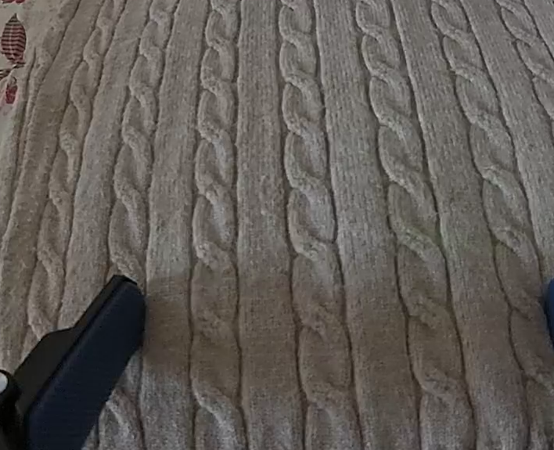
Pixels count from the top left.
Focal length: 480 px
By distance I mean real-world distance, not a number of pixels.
Euclidean distance the point at (196, 12) to the point at (286, 330):
119 mm
the point at (286, 330) depth:
110 mm
farther from lens, the point at (361, 433) or the point at (106, 239):
the point at (106, 239)
the point at (196, 12) depth (from camera):
163 mm
the point at (268, 436) depth value:
100 mm
depth at the point at (242, 212):
125 mm
viewer distance to the point at (286, 253):
119 mm
real distance the point at (106, 239) to the point at (268, 436):
67 mm
